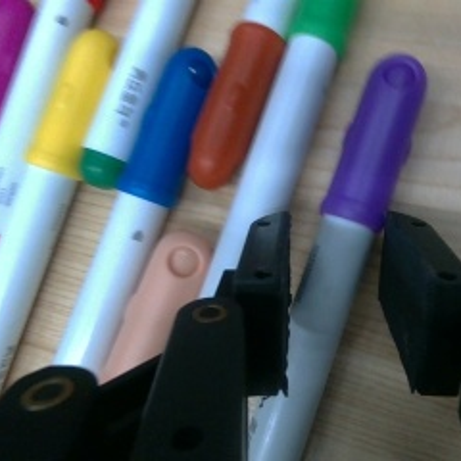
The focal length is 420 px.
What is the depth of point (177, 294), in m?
0.110
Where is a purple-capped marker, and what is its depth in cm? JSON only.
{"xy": [379, 133], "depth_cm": 10.2}
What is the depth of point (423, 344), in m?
0.073
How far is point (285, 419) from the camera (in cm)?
10.3
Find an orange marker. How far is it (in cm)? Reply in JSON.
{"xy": [235, 102], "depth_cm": 11.4}
